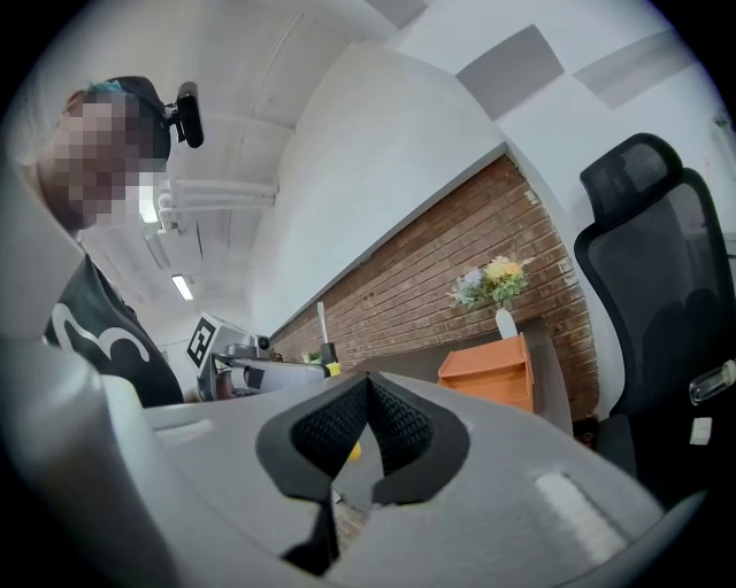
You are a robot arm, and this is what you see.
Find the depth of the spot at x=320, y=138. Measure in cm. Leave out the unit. 110.5
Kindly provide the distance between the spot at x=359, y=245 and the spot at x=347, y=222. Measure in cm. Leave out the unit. 17.9
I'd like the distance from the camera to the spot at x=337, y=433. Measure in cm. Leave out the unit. 6.8
